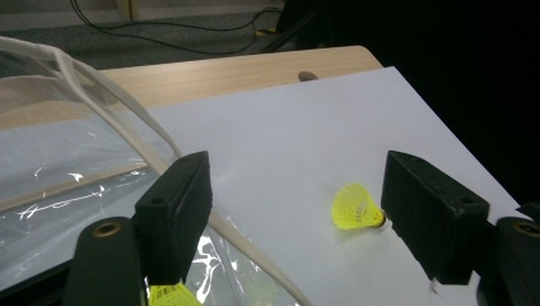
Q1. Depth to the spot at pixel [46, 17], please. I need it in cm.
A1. 124.9 cm

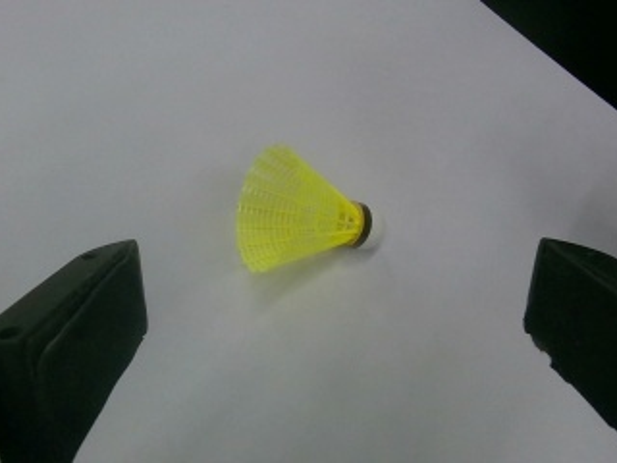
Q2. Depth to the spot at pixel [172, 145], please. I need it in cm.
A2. 24.8 cm

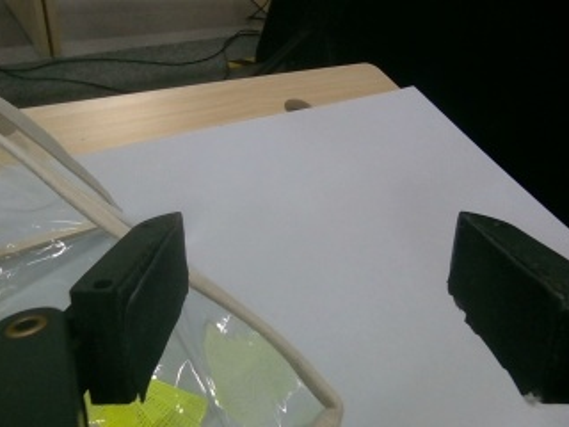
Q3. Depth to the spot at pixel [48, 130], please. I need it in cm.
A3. 41.8 cm

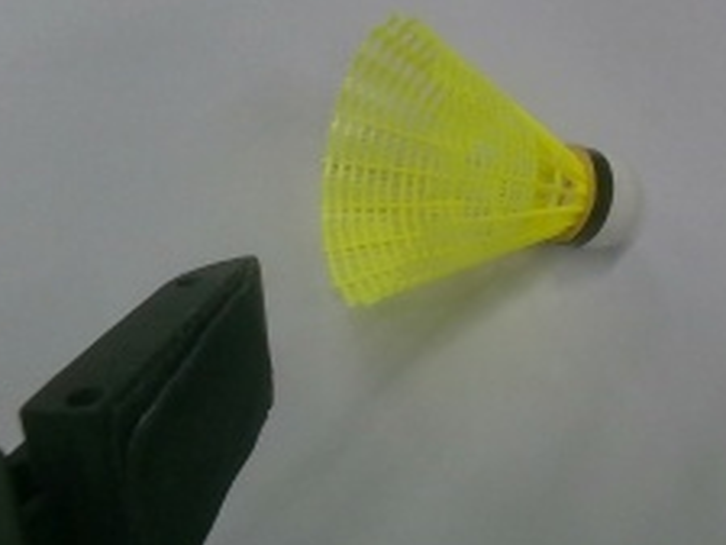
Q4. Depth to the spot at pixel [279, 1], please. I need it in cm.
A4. 21.6 cm

